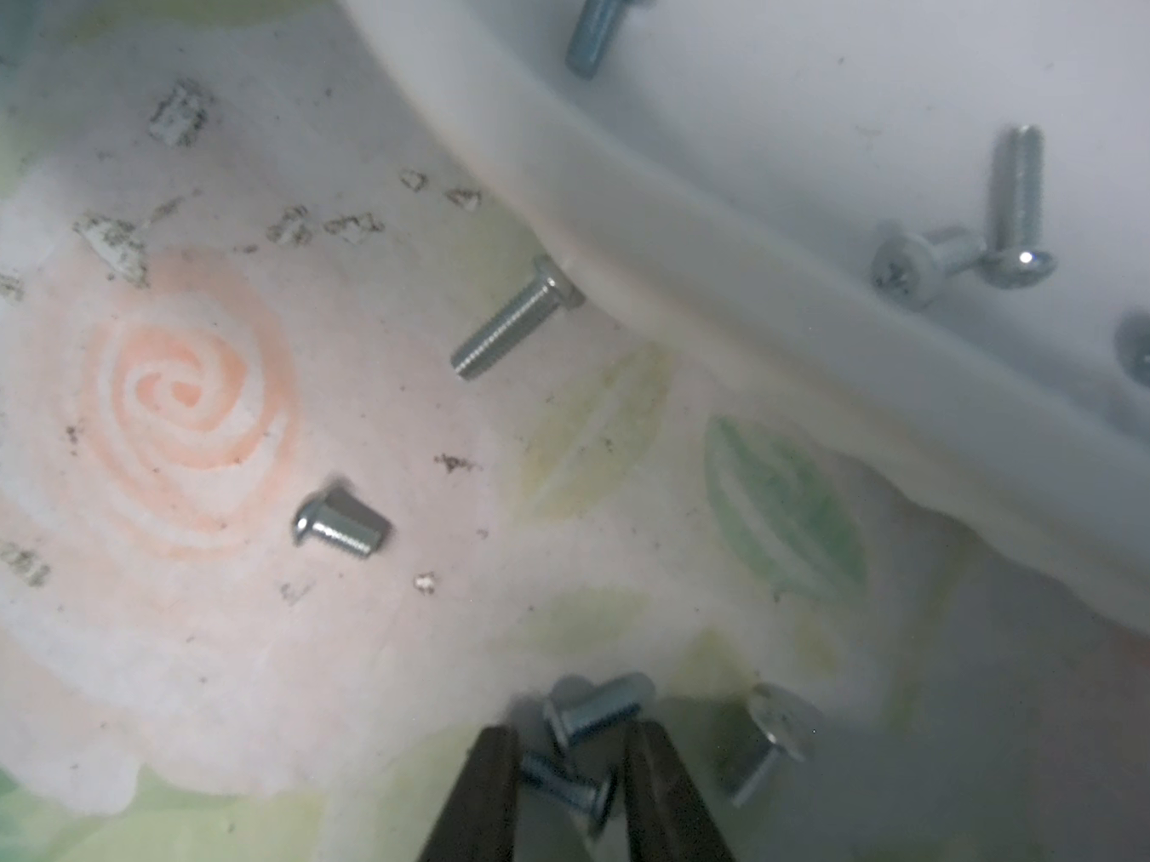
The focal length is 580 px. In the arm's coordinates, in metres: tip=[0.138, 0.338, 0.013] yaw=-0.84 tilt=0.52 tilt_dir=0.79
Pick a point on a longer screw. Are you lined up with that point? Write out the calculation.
Longer screw: pixel (517, 319)
Spot straight below the gripper: (559, 738)
Offset right in the image: about -0.009 m
Offset up in the image: about 0.067 m
Image right, in the arm's axes = (cos(yaw), sin(yaw)) = (cos(-0.84), sin(-0.84)) = (0.667, -0.745)
Image up, in the arm's axes = (-sin(yaw), cos(yaw)) = (0.745, 0.667)
Move = offset right * image right + offset up * image up = -0.009 * (0.667, -0.745) + 0.067 * (0.745, 0.667) = (0.044, 0.051) m
New position = tip + move = (0.138, 0.338) + (0.044, 0.051) = (0.182, 0.389) m
Length of the move = sqrt(0.044^2 + 0.051^2) = 0.067 m
Lined up (within 0.02 m)? 0.067 >= 0.02, so no
